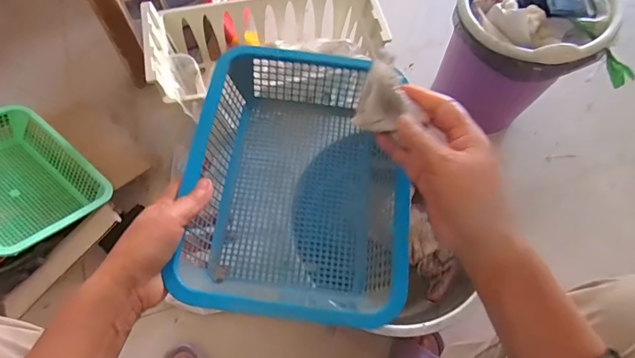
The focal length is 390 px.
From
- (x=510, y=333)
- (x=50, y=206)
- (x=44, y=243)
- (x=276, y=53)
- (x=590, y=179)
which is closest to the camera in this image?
(x=510, y=333)

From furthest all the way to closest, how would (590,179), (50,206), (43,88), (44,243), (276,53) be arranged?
1. (43,88)
2. (590,179)
3. (50,206)
4. (44,243)
5. (276,53)

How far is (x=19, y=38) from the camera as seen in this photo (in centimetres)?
107.1

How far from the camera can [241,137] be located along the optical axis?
464 mm

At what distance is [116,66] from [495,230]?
45.61 inches

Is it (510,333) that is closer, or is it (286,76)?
(510,333)

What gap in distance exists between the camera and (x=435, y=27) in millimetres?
1126

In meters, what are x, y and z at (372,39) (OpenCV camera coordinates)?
(0.117, -0.300, 0.840)

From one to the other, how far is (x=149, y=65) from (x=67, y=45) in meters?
0.533

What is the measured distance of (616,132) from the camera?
0.940m

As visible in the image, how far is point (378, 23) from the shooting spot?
2.670 feet

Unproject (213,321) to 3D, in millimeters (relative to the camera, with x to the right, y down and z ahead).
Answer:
(-203, 277, 757)

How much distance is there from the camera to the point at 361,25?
87.6 cm

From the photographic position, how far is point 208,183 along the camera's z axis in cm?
36.6

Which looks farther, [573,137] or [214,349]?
[573,137]

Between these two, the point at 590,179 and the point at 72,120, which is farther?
the point at 590,179

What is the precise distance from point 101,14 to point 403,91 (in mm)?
705

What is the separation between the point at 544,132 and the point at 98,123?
108.0cm

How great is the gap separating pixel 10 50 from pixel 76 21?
0.661ft

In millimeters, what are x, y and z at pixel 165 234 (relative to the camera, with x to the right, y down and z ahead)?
(-126, 46, 319)

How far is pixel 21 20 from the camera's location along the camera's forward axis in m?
1.082

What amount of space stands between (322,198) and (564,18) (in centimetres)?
60.4

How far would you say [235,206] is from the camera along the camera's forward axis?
0.437m
